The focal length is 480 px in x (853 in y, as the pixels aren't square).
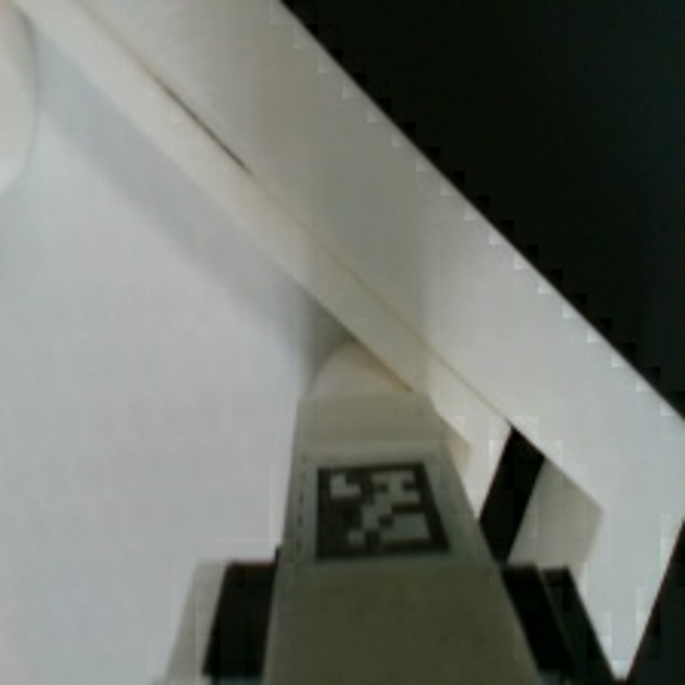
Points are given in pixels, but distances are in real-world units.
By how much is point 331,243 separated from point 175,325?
0.05 meters

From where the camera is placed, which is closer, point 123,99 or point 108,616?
point 123,99

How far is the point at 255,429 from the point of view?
0.14 meters

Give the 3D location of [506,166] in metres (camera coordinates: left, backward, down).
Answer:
(-0.044, -0.133, -0.026)

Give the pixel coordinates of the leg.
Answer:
[380,499]

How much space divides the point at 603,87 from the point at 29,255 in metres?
0.16

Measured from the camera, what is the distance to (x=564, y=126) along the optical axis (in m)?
0.13

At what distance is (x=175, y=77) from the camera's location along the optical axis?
0.10 m

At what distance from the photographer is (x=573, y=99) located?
5.21 inches

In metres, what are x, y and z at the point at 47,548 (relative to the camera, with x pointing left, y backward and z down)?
(0.088, -0.143, 0.035)

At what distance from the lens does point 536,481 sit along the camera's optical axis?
0.14 m

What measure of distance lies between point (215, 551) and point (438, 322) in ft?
0.25

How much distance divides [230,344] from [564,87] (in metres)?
0.10

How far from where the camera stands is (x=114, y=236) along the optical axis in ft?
0.43

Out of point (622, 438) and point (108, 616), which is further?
point (108, 616)

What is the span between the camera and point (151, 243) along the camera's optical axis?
0.13 m

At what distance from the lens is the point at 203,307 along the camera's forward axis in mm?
135
